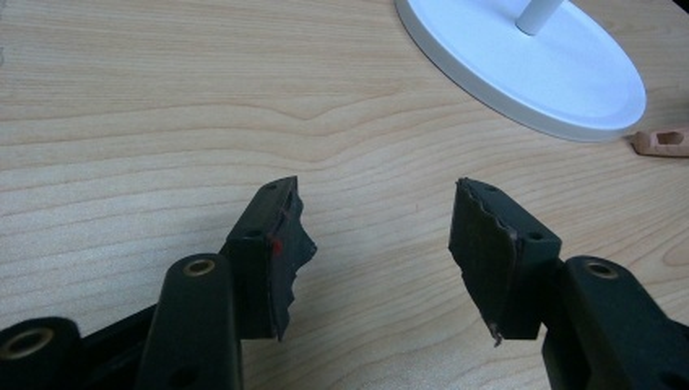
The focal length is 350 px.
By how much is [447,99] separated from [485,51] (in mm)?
52

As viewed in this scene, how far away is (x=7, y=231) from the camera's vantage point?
0.11 meters

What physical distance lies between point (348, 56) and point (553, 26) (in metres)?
0.20

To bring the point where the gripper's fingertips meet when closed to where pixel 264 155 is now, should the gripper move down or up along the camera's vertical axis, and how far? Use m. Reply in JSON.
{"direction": "up", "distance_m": 0.019}

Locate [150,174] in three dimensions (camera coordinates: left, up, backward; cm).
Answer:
(7.4, 0.8, -13.3)

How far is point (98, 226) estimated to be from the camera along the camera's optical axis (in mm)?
118

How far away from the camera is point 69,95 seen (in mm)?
140

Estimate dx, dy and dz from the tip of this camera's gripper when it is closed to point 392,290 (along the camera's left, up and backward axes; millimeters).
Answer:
(-9, -35, -26)

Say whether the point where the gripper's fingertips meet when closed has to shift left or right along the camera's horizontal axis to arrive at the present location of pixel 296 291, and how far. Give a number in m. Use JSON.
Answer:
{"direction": "left", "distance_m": 0.027}

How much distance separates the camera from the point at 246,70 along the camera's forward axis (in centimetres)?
17.6

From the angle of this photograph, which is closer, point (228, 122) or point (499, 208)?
point (499, 208)

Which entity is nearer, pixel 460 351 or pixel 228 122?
pixel 460 351

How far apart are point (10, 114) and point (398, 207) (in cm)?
15.5

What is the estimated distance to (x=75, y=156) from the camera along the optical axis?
5.06 inches

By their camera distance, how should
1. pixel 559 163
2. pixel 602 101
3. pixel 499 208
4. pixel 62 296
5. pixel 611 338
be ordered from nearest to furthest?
pixel 611 338 < pixel 499 208 < pixel 62 296 < pixel 559 163 < pixel 602 101

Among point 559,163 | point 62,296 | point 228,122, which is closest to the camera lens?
point 62,296

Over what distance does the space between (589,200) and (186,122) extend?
0.710 feet

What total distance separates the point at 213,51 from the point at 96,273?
118mm

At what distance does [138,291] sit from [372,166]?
0.348ft

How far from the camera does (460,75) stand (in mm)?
217

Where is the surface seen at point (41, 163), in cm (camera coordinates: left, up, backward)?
(10.7, 1.1, -12.4)

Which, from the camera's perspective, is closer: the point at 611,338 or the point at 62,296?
the point at 611,338

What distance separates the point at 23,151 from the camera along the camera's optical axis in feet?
0.41

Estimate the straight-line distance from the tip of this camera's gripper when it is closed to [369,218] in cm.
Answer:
4.1

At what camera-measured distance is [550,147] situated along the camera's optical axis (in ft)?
0.71

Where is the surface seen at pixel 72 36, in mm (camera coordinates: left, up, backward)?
(122, 71, -156)

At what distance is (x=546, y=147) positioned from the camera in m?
0.22
